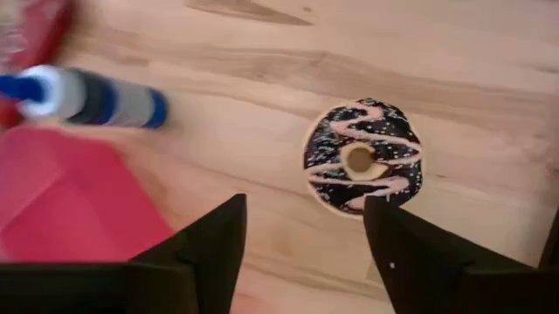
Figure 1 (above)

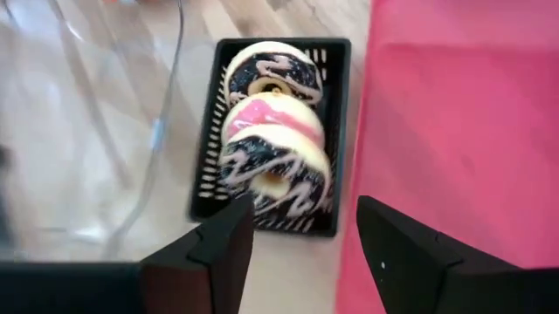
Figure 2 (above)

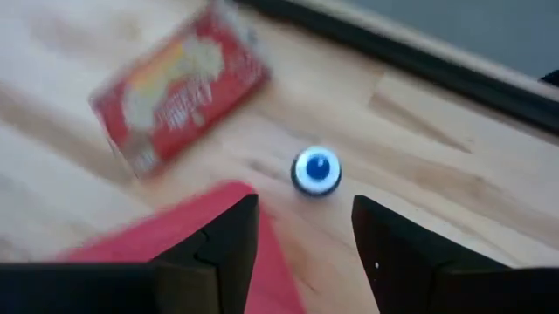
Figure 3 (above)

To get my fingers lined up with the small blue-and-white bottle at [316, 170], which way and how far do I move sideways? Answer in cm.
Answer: 1.2 cm to the right
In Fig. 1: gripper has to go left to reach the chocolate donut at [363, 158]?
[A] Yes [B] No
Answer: [B] No
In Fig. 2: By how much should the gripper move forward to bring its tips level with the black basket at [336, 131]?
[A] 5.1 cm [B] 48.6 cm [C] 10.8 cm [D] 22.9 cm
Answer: [C] 10.8 cm
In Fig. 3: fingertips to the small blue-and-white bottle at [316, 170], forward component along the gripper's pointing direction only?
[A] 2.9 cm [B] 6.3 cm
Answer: [B] 6.3 cm
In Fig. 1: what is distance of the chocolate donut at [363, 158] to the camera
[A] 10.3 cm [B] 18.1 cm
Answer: [B] 18.1 cm
